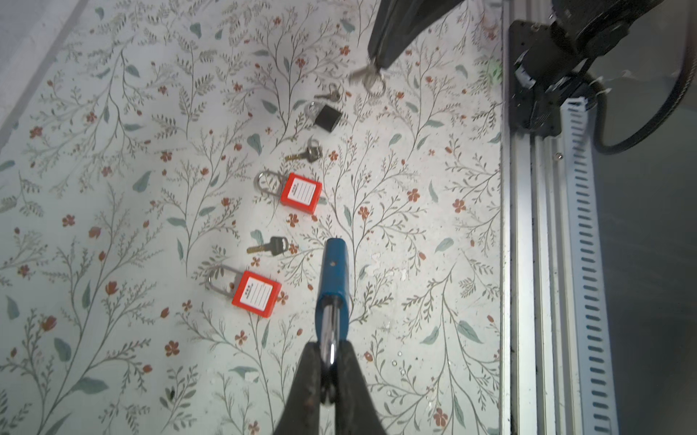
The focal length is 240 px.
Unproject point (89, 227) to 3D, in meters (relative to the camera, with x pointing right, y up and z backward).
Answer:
(-0.310, -0.015, -0.318)

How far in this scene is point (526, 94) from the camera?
0.372 metres

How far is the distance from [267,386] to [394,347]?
151 mm

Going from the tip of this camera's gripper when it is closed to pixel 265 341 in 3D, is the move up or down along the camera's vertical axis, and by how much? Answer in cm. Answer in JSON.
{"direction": "down", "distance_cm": 8.8}

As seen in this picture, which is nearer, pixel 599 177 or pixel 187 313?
pixel 187 313

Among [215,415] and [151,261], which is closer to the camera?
[215,415]

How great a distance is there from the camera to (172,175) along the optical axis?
1.111 ft

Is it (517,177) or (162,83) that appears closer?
(517,177)

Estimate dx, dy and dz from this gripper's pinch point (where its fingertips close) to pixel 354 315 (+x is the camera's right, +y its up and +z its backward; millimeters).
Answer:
(34, -63, -202)

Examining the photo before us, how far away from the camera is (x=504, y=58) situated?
0.401 metres

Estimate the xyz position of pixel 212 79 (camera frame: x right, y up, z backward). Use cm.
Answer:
(-17.8, 19.8, -38.0)

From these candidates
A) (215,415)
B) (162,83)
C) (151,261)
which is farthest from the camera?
(162,83)

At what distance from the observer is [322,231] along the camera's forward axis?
0.322m

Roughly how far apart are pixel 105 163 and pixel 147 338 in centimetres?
23.3

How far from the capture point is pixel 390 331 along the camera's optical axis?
292mm

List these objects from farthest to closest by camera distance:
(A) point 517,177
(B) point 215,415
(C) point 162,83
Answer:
1. (C) point 162,83
2. (A) point 517,177
3. (B) point 215,415

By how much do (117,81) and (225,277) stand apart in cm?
33.9

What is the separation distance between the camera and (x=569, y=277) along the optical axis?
0.311m

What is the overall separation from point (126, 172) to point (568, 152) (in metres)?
0.632

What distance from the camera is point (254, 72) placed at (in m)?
0.385

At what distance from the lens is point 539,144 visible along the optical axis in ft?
1.181

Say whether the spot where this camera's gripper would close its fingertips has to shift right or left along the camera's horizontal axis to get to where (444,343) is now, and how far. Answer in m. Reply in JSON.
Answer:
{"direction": "right", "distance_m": 0.140}

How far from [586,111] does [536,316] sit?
1.017 feet

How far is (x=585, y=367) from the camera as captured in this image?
0.934 ft

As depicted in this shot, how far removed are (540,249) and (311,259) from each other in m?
0.303

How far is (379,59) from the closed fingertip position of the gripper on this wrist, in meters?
0.145

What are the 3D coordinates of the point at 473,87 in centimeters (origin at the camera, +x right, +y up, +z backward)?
(23.0, 19.0, -38.5)
